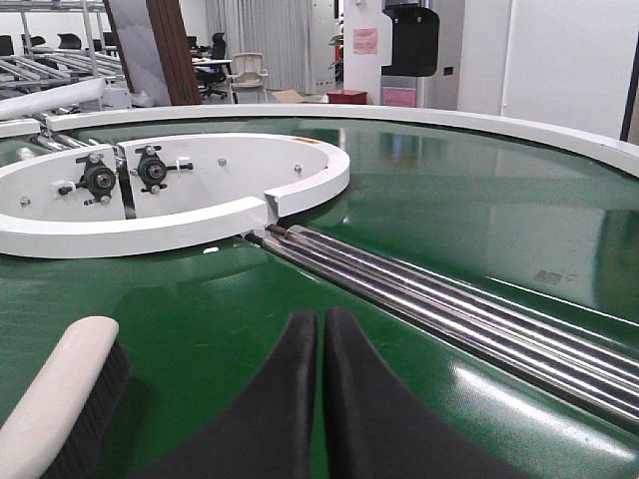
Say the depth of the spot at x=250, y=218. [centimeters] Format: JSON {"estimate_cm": 64.9}
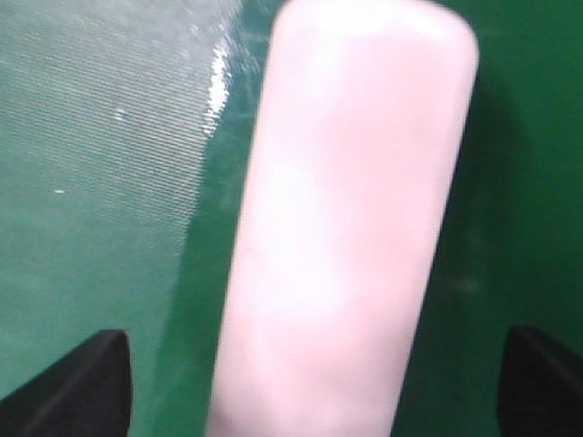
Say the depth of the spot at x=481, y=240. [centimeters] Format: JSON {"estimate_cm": 17.2}
